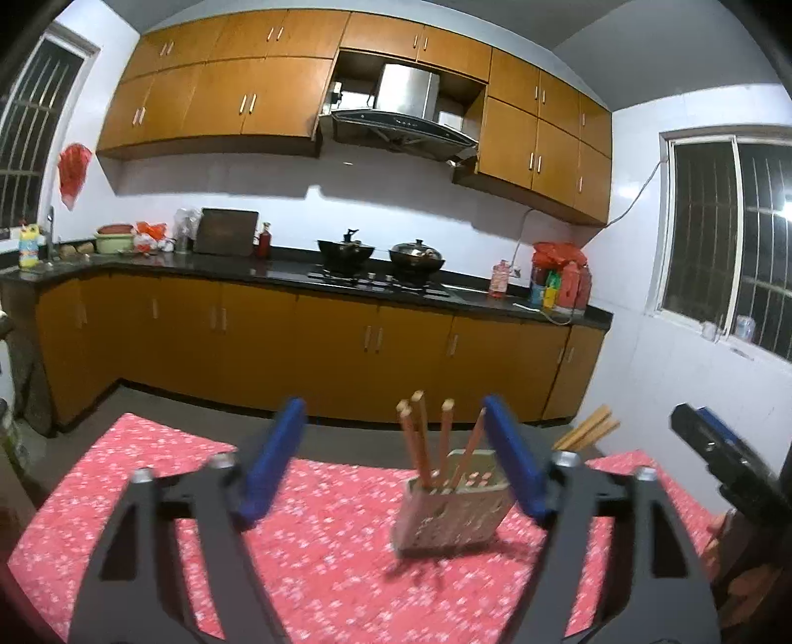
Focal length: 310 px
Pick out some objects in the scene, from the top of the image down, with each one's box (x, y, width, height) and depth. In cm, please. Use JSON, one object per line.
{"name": "wooden kitchen cabinet", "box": [488, 49, 52, 67], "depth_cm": 136.1}
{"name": "wooden kitchen cabinet", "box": [242, 57, 90, 81], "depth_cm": 121.9}
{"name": "stainless steel range hood", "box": [323, 63, 154, 99], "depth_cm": 128.0}
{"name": "wooden kitchen cabinet", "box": [539, 71, 41, 67], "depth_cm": 144.2}
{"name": "wooden kitchen cabinet", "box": [580, 94, 32, 65], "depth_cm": 152.0}
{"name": "wooden kitchen cabinet", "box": [478, 98, 59, 91], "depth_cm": 147.2}
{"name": "wooden kitchen cabinet", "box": [532, 120, 48, 87], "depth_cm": 158.2}
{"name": "wooden kitchen cabinet", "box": [575, 142, 36, 81], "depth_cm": 165.7}
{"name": "red plastic bag", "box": [532, 242, 56, 28], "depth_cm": 193.3}
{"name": "wooden kitchen cabinet", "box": [218, 283, 79, 128], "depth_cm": 136.3}
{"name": "wooden kitchen cabinet", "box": [285, 295, 92, 123], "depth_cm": 141.8}
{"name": "wooden kitchen cabinet", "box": [543, 326, 61, 94], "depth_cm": 171.1}

